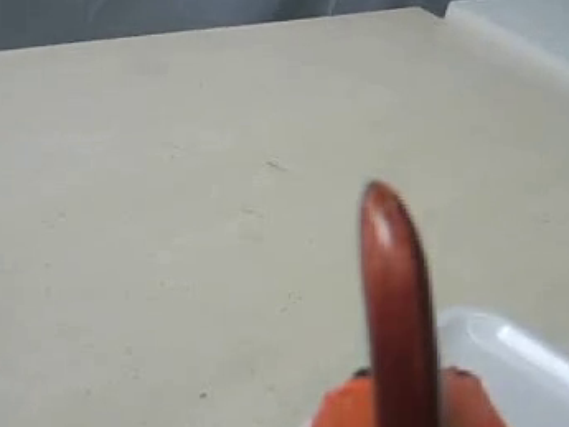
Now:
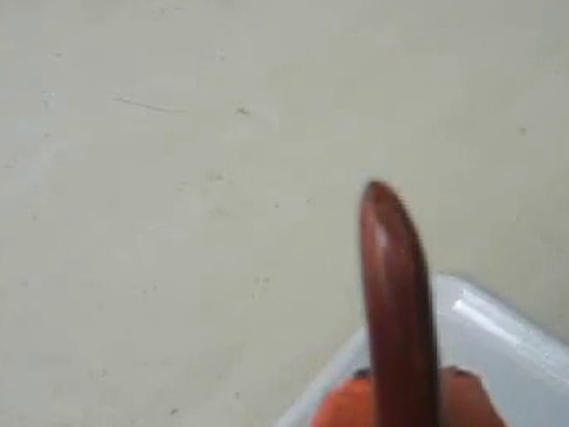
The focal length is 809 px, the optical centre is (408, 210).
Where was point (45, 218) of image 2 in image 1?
[75, 216]
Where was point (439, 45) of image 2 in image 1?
[460, 146]
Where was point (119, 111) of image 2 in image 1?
[155, 147]
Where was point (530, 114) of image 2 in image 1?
[550, 207]
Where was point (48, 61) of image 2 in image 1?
[89, 102]
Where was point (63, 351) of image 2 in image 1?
[85, 328]
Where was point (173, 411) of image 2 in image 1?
[202, 396]
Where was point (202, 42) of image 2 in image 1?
[237, 111]
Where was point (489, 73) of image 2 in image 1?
[508, 172]
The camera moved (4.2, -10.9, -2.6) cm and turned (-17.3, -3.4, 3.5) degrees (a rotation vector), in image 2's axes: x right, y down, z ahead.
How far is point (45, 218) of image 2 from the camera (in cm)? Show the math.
Match in image 1: (75, 216)
Lens distortion: small
Corrected for the turn = (75, 216) rotated by (17.3, 3.4, -3.5) degrees = (111, -13)
Shift in y = -13 - 218 = -231 px
Pixels from centre = -13 - 210 = -223 px
Depth = (focal length × move down - pixels from centre × move ahead) / shift = (809 × (-10.9) - (-223) × (-2.6)) / (-231) = (-8818.1 - 579.8) / (-231) = -9397.9 / (-231) = 40.7 cm
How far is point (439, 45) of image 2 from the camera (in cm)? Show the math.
Match in image 1: (460, 146)
Lens distortion: small
Corrected for the turn = (460, 146) rotated by (17.3, 3.4, -3.5) degrees = (502, -120)
Shift in y = -120 - 45 = -165 px
Pixels from centre = -120 - 210 = -330 px
Depth = (focal length × move down - pixels from centre × move ahead) / shift = (809 × (-10.9) - (-330) × (-2.6)) / (-165) = (-8818.1 - 858) / (-165) = -9676.1 / (-165) = 58.6 cm
